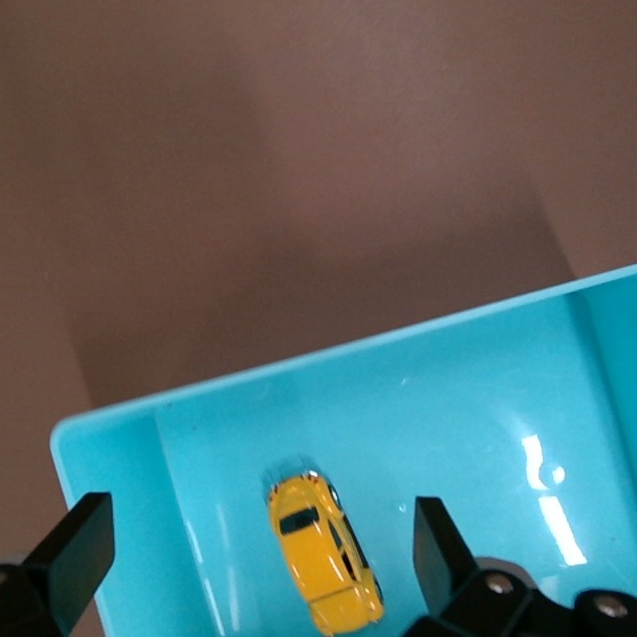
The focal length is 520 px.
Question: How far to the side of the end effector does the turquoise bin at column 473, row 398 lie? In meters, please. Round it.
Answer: 0.12 m to the right

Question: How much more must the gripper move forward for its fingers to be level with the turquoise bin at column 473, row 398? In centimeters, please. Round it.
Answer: 17 cm

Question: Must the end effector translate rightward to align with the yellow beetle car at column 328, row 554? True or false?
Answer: True

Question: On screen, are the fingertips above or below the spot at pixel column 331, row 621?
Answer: Above

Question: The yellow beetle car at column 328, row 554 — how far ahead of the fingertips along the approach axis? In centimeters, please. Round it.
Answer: 14 cm

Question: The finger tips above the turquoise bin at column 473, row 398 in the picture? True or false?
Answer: False

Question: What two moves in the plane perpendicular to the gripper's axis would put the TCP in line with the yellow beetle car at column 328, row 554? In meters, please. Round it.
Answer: 0.03 m to the right, 0.10 m down

